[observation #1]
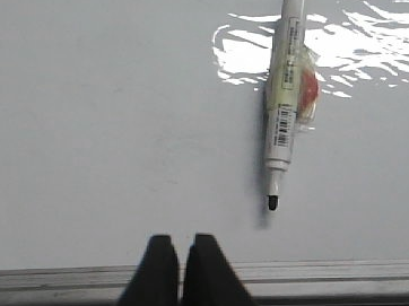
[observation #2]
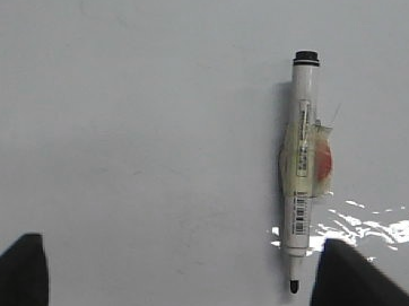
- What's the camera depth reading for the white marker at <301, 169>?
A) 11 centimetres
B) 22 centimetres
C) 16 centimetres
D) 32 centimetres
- D)
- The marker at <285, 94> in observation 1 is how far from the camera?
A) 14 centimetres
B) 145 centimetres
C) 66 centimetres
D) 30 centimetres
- D)
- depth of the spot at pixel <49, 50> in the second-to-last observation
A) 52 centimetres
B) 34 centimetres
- B)
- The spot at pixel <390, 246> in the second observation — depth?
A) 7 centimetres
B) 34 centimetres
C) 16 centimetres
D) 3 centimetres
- B)
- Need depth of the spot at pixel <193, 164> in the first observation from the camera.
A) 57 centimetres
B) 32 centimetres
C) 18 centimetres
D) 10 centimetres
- B)
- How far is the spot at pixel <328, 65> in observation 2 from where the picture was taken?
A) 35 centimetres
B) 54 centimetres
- A)
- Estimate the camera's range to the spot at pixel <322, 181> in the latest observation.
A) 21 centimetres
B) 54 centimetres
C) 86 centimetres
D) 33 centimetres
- D)
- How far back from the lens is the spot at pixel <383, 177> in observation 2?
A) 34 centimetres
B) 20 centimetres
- A)
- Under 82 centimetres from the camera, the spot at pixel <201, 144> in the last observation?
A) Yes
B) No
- A)
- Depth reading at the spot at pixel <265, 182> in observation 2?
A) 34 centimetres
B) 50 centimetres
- A)
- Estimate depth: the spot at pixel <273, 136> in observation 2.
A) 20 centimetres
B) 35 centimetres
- B)
